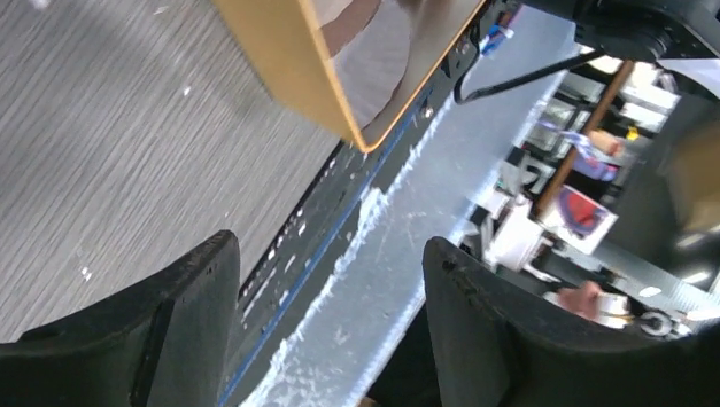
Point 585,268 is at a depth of 41 inches.
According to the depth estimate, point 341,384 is 25 inches from the camera.
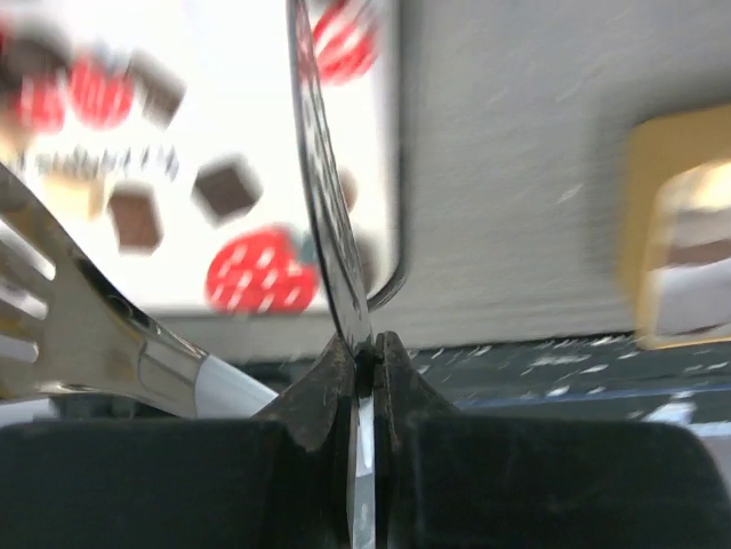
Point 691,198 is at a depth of 10 inches.
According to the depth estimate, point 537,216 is 11 inches from the camera.
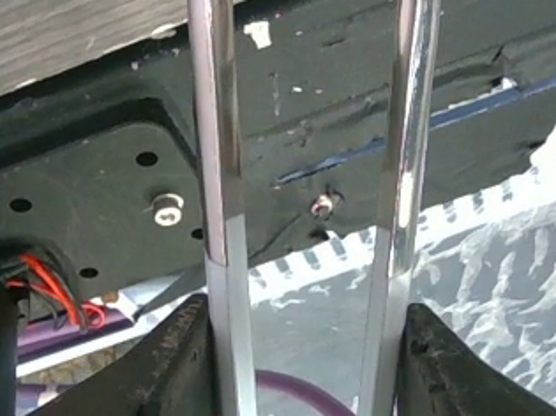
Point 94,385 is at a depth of 4 inches.
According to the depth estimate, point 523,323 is 14 inches from the camera.
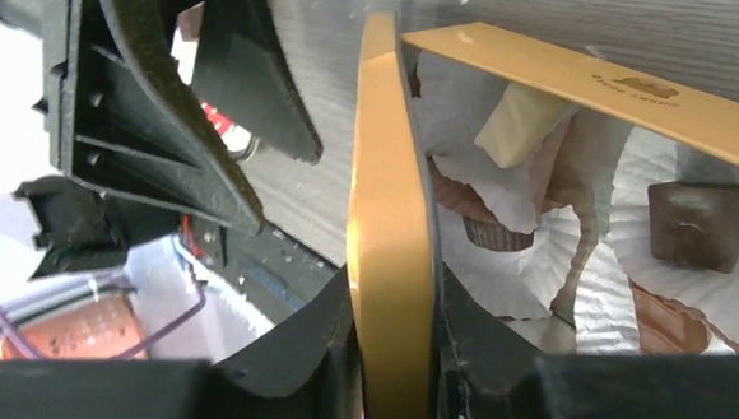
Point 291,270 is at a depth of 18 inches.
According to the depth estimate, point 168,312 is 31 inches from the camera.
